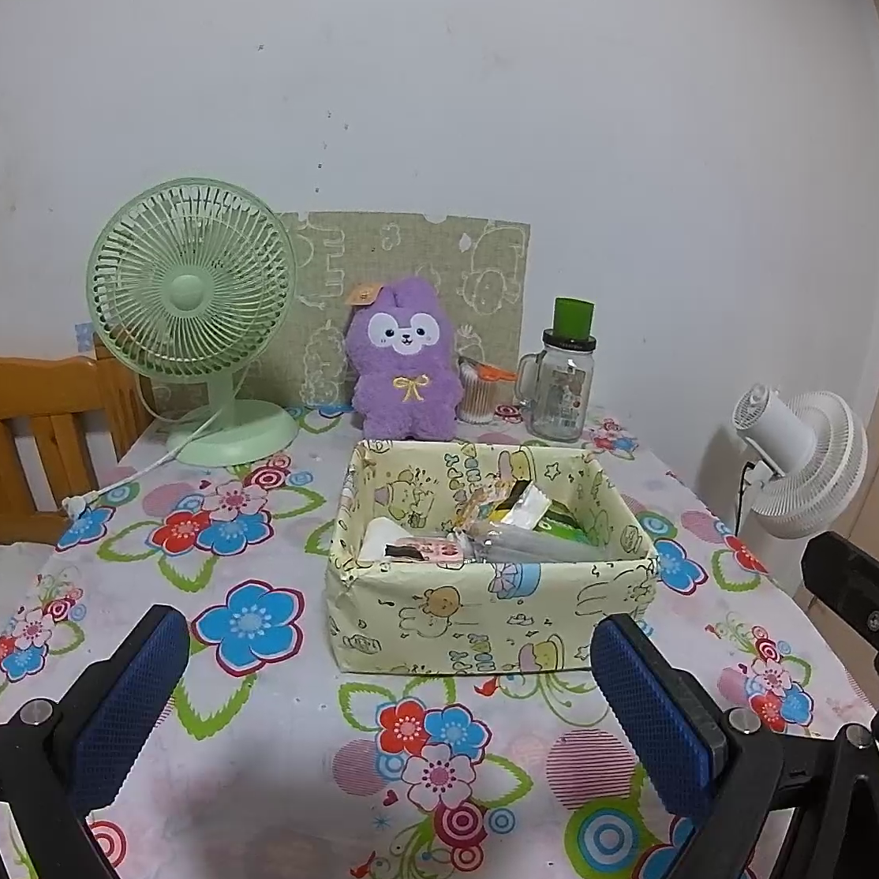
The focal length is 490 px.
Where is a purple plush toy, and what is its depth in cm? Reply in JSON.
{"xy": [401, 341], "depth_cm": 58.0}
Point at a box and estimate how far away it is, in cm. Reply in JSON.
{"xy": [396, 619], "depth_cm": 25.9}
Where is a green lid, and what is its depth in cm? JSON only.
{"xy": [571, 316], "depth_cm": 55.1}
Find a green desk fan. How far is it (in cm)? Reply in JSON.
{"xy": [190, 274], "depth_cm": 39.6}
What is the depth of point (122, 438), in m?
0.654
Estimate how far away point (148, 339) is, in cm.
42.4
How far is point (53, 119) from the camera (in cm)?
44.3
